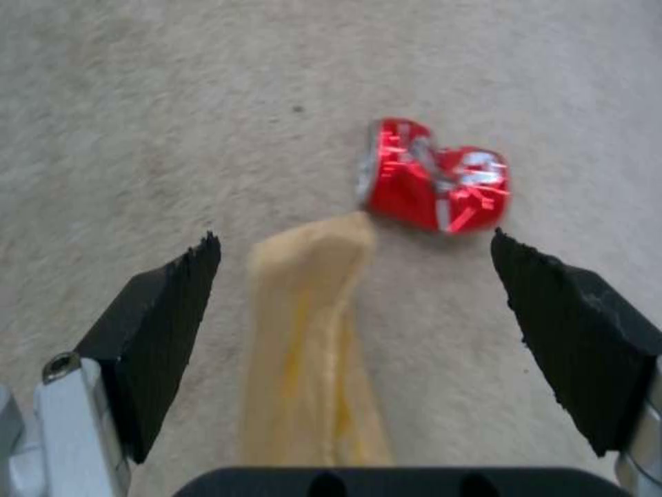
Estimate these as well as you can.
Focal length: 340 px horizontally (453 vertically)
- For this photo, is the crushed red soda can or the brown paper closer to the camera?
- The closer one is the brown paper.
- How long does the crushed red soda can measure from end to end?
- My estimate is 12.5 centimetres.
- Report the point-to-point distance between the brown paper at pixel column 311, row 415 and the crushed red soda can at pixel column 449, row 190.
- It comes to 16.8 centimetres.
